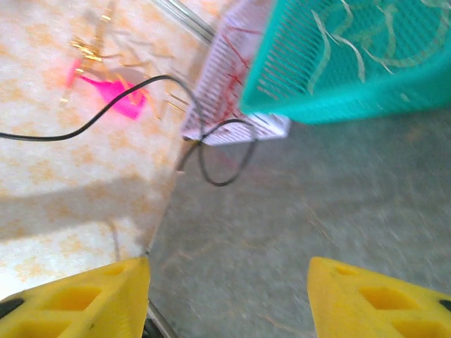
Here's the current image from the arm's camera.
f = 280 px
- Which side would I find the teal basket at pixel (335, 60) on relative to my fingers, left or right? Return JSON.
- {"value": "right"}
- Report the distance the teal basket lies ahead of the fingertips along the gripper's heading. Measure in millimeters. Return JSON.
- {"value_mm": 383}
